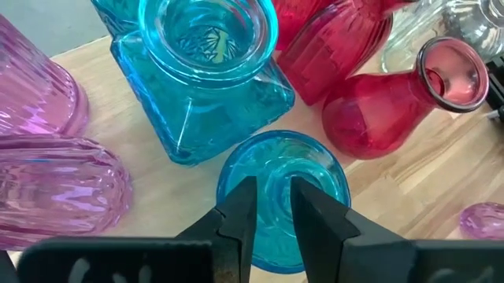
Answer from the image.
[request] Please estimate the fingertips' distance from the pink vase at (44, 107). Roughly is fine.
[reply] roughly 0.15 m
